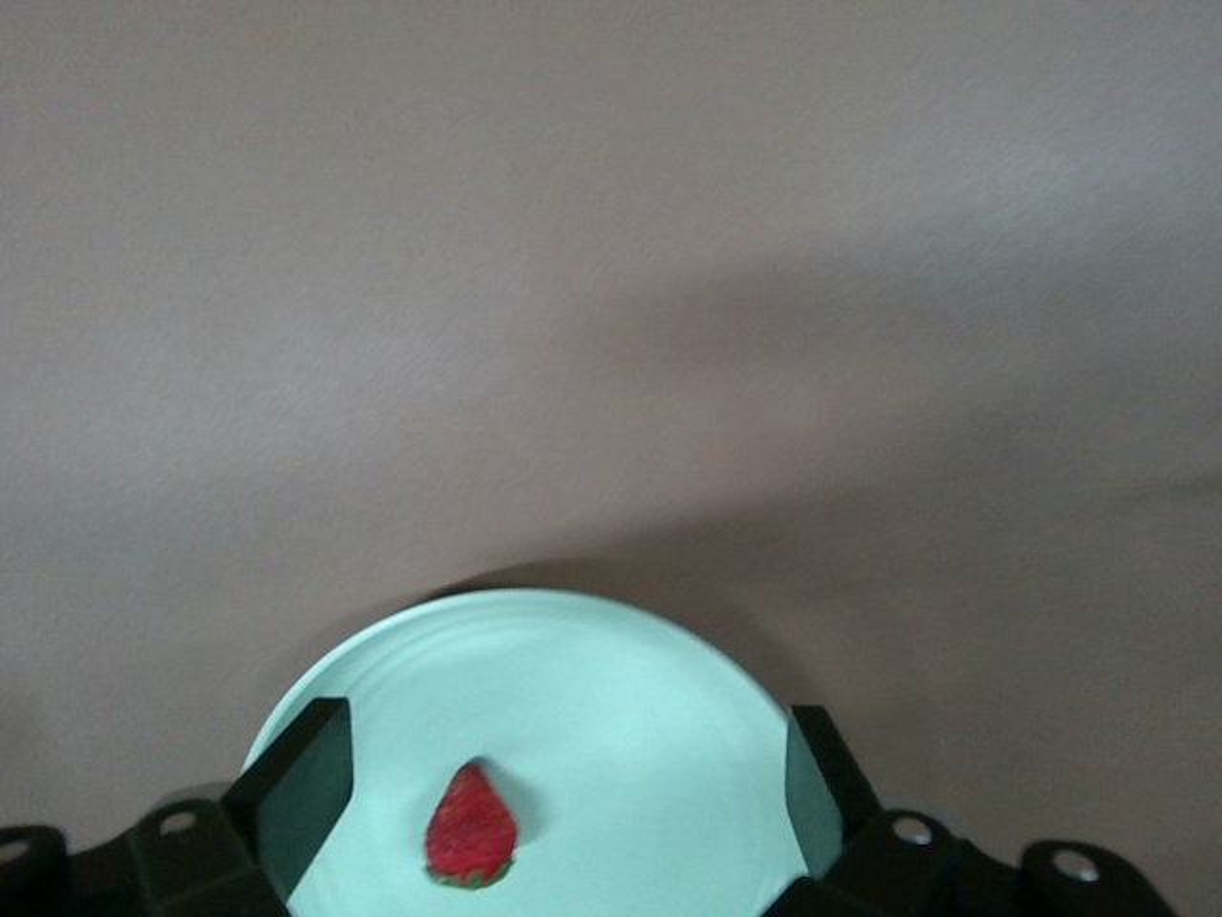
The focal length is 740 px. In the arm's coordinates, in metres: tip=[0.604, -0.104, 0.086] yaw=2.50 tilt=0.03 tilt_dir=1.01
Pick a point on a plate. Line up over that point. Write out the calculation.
Plate: pixel (631, 688)
Where the gripper would land: (585, 627)
Error right in the picture ≈ 0.014 m
Error up in the picture ≈ -0.024 m
Picture right, in the arm's axes = (cos(yaw), sin(yaw)) = (cos(2.50), sin(2.50)) = (-0.801, 0.598)
Picture up, in the arm's axes = (-sin(yaw), cos(yaw)) = (-0.598, -0.801)
Move = error right × picture right + error up × picture up = 0.014 × (-0.801, 0.598) + (-0.024) × (-0.598, -0.801) = (0.003, 0.028) m
Goal = tip + move = (0.604, -0.104) + (0.003, 0.028) = (0.607, -0.076) m
Length of the move = √(0.003² + 0.028²) = 0.028 m
Lined up before the move (within 0.02 m)? 0.028 ≥ 0.02, so no
